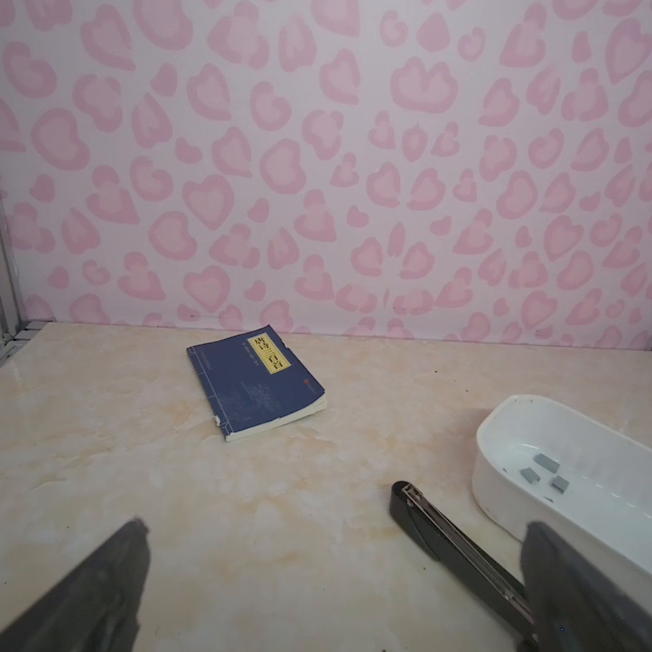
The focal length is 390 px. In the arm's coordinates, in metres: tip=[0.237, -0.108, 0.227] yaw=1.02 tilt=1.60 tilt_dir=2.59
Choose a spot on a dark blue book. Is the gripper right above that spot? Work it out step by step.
Dark blue book: pixel (257, 384)
Going straight down, the gripper lands: below the image
Error right in the image: about -0.061 m
Error up in the image: about 0.356 m
Image right, in the arm's axes = (cos(yaw), sin(yaw)) = (cos(1.02), sin(1.02)) = (0.523, 0.852)
Image up, in the arm's axes = (-sin(yaw), cos(yaw)) = (-0.852, 0.523)
Move = error right * image right + error up * image up = -0.061 * (0.523, 0.852) + 0.356 * (-0.852, 0.523) = (-0.335, 0.134) m
Goal = tip + move = (0.237, -0.108) + (-0.335, 0.134) = (-0.098, 0.026) m
Length of the move = sqrt((-0.335)^2 + 0.134^2) = 0.361 m
Lined up (within 0.02 m)? 0.361 >= 0.02, so no
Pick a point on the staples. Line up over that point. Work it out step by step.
Staples: pixel (561, 484)
Going straight down, the gripper lands: below the image
Error right in the image: about 0.288 m
Error up in the image: about 0.245 m
Image right, in the arm's axes = (cos(yaw), sin(yaw)) = (cos(1.02), sin(1.02)) = (0.523, 0.852)
Image up, in the arm's axes = (-sin(yaw), cos(yaw)) = (-0.852, 0.523)
Move = error right * image right + error up * image up = 0.288 * (0.523, 0.852) + 0.245 * (-0.852, 0.523) = (-0.058, 0.374) m
Goal = tip + move = (0.237, -0.108) + (-0.058, 0.374) = (0.179, 0.266) m
Length of the move = sqrt((-0.058)^2 + 0.374^2) = 0.378 m
Lined up before moving (within 0.02 m)? 0.378 >= 0.02, so no
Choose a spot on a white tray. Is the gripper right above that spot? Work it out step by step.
White tray: pixel (486, 456)
Going straight down, the gripper lands: below the image
Error right in the image: about 0.172 m
Error up in the image: about 0.211 m
Image right, in the arm's axes = (cos(yaw), sin(yaw)) = (cos(1.02), sin(1.02)) = (0.523, 0.852)
Image up, in the arm's axes = (-sin(yaw), cos(yaw)) = (-0.852, 0.523)
Move = error right * image right + error up * image up = 0.172 * (0.523, 0.852) + 0.211 * (-0.852, 0.523) = (-0.090, 0.257) m
Goal = tip + move = (0.237, -0.108) + (-0.090, 0.257) = (0.147, 0.149) m
Length of the move = sqrt((-0.090)^2 + 0.257^2) = 0.272 m
Lined up (within 0.02 m)? 0.272 >= 0.02, so no
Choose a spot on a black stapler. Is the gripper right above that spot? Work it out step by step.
Black stapler: pixel (450, 534)
Going straight down, the gripper lands: below the image
Error right in the image: about 0.133 m
Error up in the image: about 0.162 m
Image right, in the arm's axes = (cos(yaw), sin(yaw)) = (cos(1.02), sin(1.02)) = (0.523, 0.852)
Image up, in the arm's axes = (-sin(yaw), cos(yaw)) = (-0.852, 0.523)
Move = error right * image right + error up * image up = 0.133 * (0.523, 0.852) + 0.162 * (-0.852, 0.523) = (-0.068, 0.198) m
Goal = tip + move = (0.237, -0.108) + (-0.068, 0.198) = (0.169, 0.090) m
Length of the move = sqrt((-0.068)^2 + 0.198^2) = 0.209 m
Lined up (within 0.02 m)? 0.209 >= 0.02, so no
